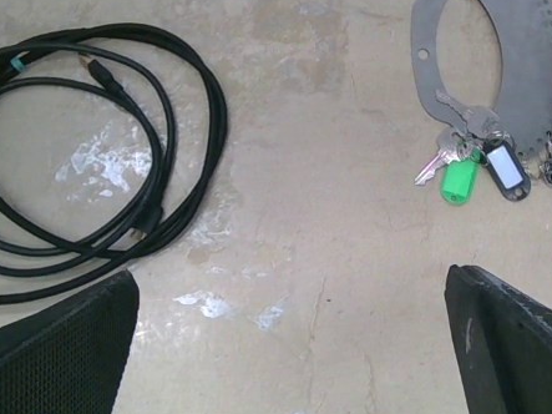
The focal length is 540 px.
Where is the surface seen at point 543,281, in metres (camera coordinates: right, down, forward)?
(0.192, 0.053, 0.368)

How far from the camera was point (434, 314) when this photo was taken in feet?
1.186

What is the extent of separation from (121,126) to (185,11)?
0.099m

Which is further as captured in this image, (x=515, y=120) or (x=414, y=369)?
(x=515, y=120)

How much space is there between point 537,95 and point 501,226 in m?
0.110

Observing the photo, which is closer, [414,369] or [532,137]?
[414,369]

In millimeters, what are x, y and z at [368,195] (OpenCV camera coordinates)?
(66, -8, 377)

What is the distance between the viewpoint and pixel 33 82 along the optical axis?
38.3cm

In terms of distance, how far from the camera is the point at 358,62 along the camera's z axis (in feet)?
1.300

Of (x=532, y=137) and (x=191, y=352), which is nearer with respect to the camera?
(x=191, y=352)

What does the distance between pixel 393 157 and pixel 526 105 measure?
0.381 feet

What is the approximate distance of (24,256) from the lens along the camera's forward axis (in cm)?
36.3

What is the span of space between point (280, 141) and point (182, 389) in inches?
6.96

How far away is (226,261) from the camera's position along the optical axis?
1.201 ft

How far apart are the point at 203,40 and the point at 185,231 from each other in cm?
14.2

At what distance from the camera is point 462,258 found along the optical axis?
0.369m

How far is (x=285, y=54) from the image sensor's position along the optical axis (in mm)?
396

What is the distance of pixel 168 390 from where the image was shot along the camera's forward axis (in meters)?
0.350

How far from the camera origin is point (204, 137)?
1.251 ft

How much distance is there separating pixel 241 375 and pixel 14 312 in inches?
5.87

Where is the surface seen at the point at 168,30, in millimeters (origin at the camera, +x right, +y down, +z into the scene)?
(-78, -130, 398)
